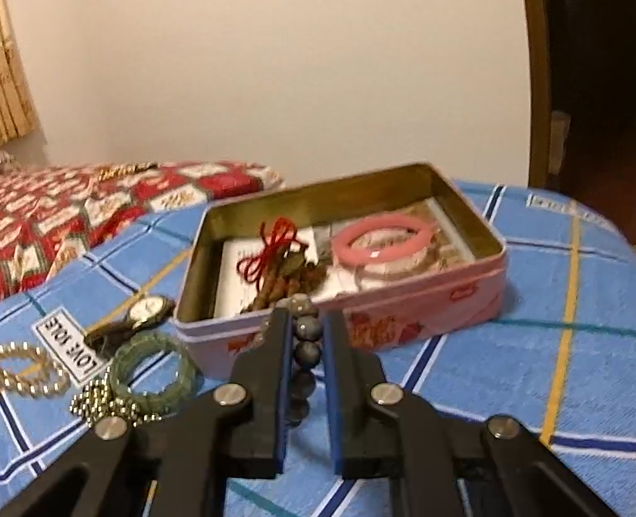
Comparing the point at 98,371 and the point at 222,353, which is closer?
the point at 222,353

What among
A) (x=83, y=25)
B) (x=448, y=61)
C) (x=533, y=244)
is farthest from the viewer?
(x=83, y=25)

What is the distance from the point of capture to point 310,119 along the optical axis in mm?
1449

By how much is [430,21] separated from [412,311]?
1.19 m

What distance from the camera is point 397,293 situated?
20.8 cm

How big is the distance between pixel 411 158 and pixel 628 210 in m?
1.12

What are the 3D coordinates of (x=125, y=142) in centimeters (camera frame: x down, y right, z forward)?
(-67.5, -115.2, 202.4)

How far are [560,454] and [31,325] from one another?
39.6 centimetres

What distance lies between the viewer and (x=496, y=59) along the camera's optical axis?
1.02 m

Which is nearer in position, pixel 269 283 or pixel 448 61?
pixel 269 283

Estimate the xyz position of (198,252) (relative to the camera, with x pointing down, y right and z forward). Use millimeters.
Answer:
(-4, -91, 284)

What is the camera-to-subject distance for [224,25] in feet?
4.43

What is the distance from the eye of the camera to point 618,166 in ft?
5.62

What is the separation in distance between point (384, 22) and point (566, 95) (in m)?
1.83

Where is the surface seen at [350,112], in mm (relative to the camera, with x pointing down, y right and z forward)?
(-542, 124, 1359)

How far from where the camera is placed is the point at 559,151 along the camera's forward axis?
1.62m

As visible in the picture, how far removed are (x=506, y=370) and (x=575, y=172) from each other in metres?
2.09

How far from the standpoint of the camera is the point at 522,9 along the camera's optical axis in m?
0.89

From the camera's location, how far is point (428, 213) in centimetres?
33.0

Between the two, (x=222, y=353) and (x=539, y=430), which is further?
(x=222, y=353)

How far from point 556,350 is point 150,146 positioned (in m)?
2.17

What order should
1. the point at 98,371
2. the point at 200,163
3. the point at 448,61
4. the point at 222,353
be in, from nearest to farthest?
the point at 222,353
the point at 98,371
the point at 200,163
the point at 448,61

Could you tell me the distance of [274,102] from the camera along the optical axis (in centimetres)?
147.0
